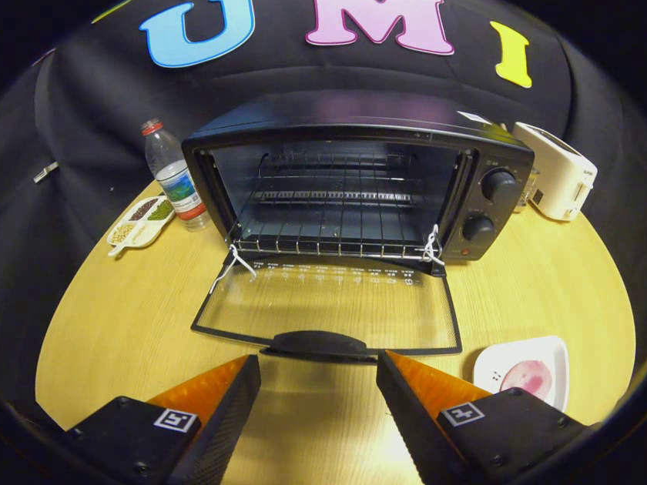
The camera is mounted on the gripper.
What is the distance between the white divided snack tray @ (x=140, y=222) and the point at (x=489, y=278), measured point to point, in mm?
619
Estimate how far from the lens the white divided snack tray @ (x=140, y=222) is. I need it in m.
0.419
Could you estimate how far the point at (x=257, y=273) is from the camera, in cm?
31.7
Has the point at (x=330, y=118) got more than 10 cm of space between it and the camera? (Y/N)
Y
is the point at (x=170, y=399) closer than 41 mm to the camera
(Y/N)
N
